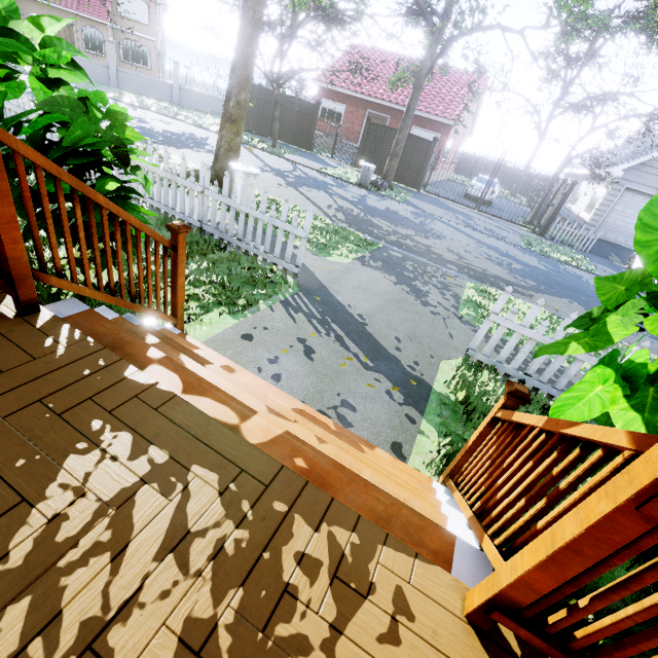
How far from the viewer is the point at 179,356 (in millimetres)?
2334

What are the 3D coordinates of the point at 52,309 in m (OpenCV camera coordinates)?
(-1.82, -0.13, 2.17)

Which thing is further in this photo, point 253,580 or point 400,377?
point 400,377

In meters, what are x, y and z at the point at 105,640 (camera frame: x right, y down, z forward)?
(-0.69, 0.95, 1.01)

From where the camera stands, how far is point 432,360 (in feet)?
14.4

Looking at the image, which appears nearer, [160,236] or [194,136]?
[160,236]

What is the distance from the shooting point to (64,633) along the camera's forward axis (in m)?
1.00

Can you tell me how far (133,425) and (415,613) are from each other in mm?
1477

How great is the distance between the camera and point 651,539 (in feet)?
2.82

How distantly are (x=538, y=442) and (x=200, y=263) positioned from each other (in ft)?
15.2

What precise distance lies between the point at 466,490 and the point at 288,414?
1253mm

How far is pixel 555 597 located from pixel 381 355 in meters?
3.12

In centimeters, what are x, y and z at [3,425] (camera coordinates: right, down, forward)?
(-143, 42, 145)

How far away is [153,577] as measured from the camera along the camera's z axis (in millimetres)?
1159

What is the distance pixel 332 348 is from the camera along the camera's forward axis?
3967mm

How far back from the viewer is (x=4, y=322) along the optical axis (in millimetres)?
1925

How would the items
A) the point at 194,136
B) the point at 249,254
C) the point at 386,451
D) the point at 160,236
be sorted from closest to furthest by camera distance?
1. the point at 160,236
2. the point at 386,451
3. the point at 249,254
4. the point at 194,136

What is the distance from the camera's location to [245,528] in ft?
4.47

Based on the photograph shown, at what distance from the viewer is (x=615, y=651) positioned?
1062mm

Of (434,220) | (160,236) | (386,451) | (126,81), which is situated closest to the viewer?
(160,236)

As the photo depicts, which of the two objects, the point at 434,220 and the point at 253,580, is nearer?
the point at 253,580

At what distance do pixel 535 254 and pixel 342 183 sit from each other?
8552 mm

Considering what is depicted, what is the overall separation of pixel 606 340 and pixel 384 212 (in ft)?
37.1
